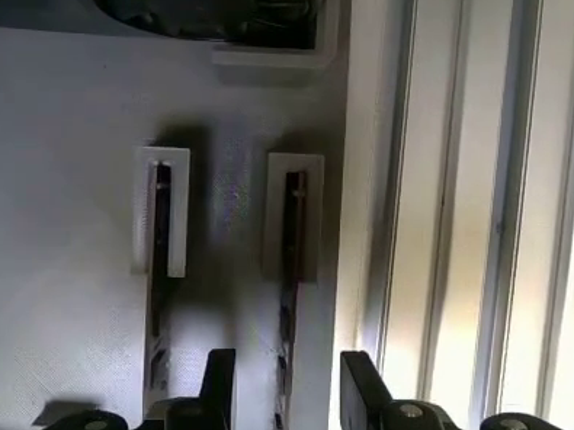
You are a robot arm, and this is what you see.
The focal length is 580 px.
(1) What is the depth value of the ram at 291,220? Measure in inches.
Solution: 6.1 inches.
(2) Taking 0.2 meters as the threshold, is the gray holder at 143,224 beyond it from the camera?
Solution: No.
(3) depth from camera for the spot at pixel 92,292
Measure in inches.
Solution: 6.9 inches.
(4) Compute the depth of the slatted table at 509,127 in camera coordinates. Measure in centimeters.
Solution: 18.3 centimeters.
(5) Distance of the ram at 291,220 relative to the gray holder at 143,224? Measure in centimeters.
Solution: 4.0 centimeters.
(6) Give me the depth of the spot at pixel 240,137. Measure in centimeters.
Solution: 17.2 centimeters.
